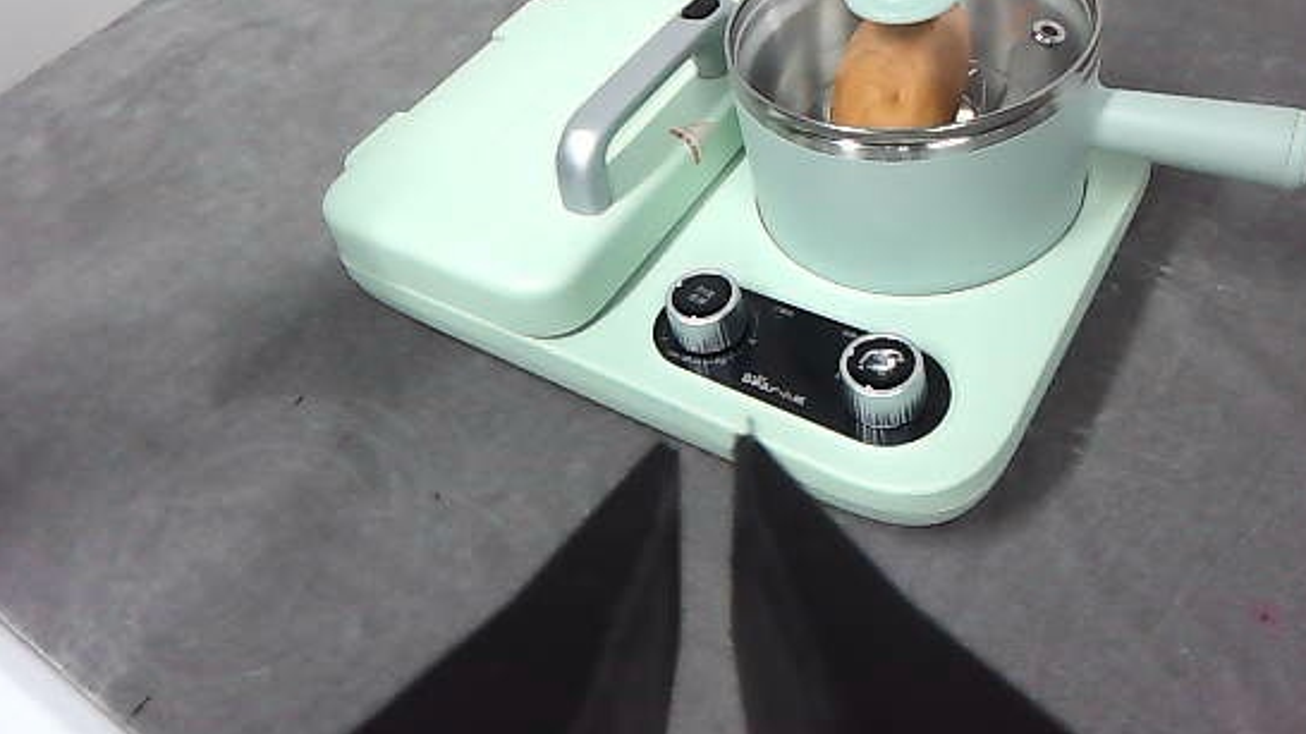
Moving the knob at [706, 304] toward the orange-brown potato at [902, 77]: is that a move to the left or to the right in this view?
1: right 2: left
1: right
Is the knob at [706, 304] more than 2 centimeters wide from edge to edge?
1: No 2: Yes
2: Yes
Which way, up or down in the image, would the orange-brown potato at [902, 77] have to slide to end up at the knob at [706, 304]?
1: up 2: down
2: down
